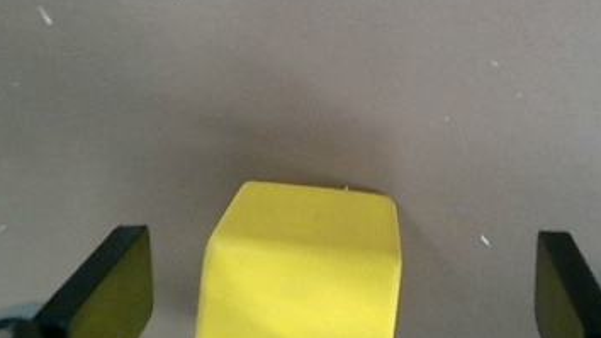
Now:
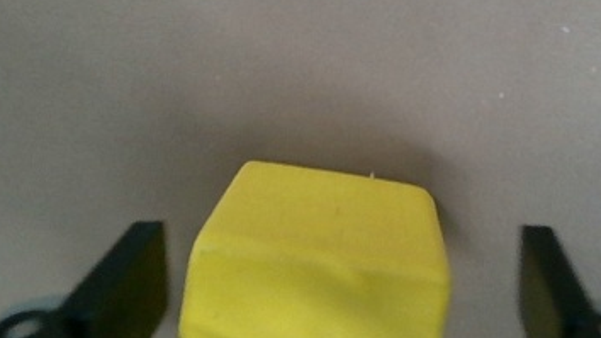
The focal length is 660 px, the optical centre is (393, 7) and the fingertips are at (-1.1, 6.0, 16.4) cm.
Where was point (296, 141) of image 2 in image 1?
[284, 164]
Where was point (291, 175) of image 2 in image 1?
[280, 191]
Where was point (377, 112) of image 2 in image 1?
[348, 137]
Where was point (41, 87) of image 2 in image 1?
[79, 130]
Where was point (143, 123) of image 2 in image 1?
[161, 155]
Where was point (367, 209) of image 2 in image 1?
[340, 215]
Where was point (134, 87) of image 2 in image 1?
[153, 126]
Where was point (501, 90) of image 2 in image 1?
[446, 115]
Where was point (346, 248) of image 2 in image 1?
[321, 243]
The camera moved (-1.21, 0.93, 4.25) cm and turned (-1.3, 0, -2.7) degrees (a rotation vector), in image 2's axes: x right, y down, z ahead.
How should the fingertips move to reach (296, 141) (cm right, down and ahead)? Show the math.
Same point in image 1: (284, 164)
Lens distortion: small
Corrected for the turn = (284, 164) rotated by (1.3, 0, 2.7) degrees = (278, 143)
Shift in x = 278 − 296 = -18 px
Pixels from centre = 278 − 393 = -115 px
Depth = (focal length × move right − pixels from centre × move ahead) / shift = (660 × (-1.21) − (-115) × 4.25) / (-18) = (-798.6 − (-488.75)) / (-18) = -309.85 / (-18) = 17.2 cm
Right of the camera = (x − centre x) × depth / focal length = (296 − 393) × 17.2 / 660 = -2.5 cm
Down from the camera = (y − centre y) × depth / focal length = (141 − 7) × 17.2 / 660 = 3.5 cm
From the fingertips = (right, down, depth) − fingertips = (-2.5, 3.5, 17.2) − (-1.1, 6.0, 16.4) = (-1.4, -2.5, 0.8) cm
Would the fingertips close on that exact spot? no
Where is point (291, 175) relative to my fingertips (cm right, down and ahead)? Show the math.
Same point in image 1: (280, 191)
Lens distortion: small
Corrected for the turn = (280, 191) rotated by (1.3, 0, 2.7) degrees = (273, 169)
Shift in x = 273 − 291 = -18 px
Pixels from centre = 273 − 393 = -120 px
Depth = (focal length × move right − pixels from centre × move ahead) / shift = (660 × (-1.21) − (-120) × 4.25) / (-18) = (-798.6 − (-510)) / (-18) = -288.6 / (-18) = 16.0 cm
Right of the camera = (x − centre x) × depth / focal length = (291 − 393) × 16.0 / 660 = -2.5 cm
Down from the camera = (y − centre y) × depth / focal length = (175 − 7) × 16.0 / 660 = 4.1 cm
From the fingertips = (right, down, depth) − fingertips = (-2.5, 4.1, 16.0) − (-1.1, 6.0, 16.4) = (-1.4, -1.9, -0.4) cm
Would the fingertips close on that exact spot? no
